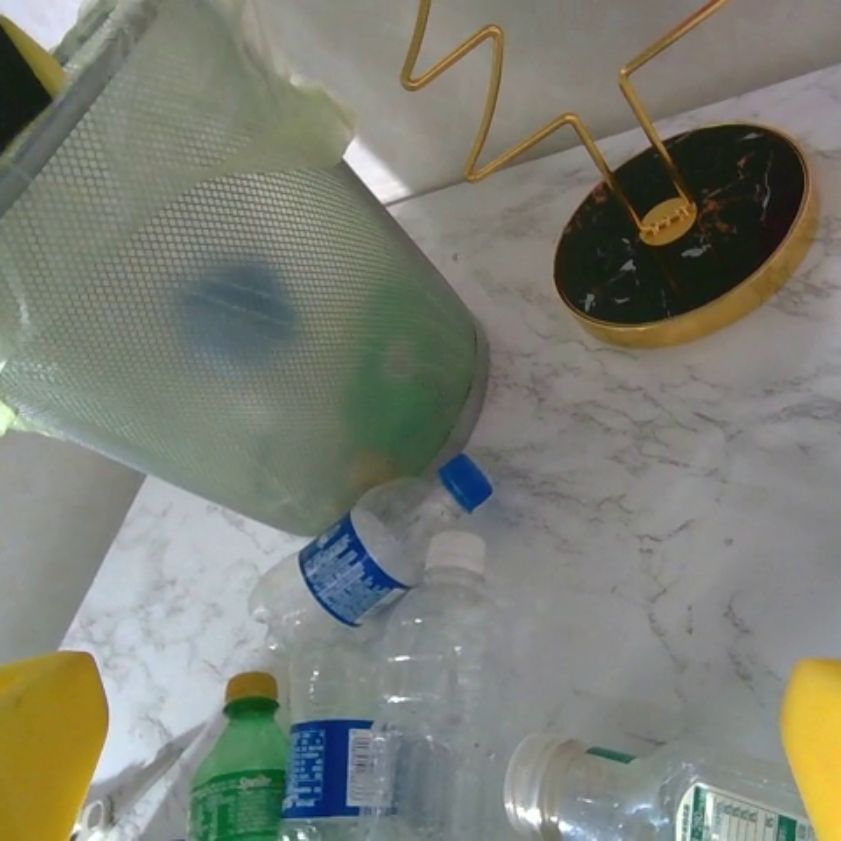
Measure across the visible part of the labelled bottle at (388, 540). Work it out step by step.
Physical size ≈ 15.9 cm
Edges: (268, 636), (479, 469)
Size in pixels = sqrt((479 - 268)^2 + (636 - 469)^2) = 269 px
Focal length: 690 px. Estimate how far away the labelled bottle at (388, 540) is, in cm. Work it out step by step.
Depth = focal length * physical size / size in pixels = 690 * 15.9 / 269 = 40.8 cm
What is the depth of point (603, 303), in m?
0.408
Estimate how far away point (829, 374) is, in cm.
32.5
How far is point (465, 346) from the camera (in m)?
0.452
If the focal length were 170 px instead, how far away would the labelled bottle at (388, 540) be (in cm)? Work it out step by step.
Depth = focal length * physical size / size in pixels = 170 * 15.9 / 269 = 10.0 cm
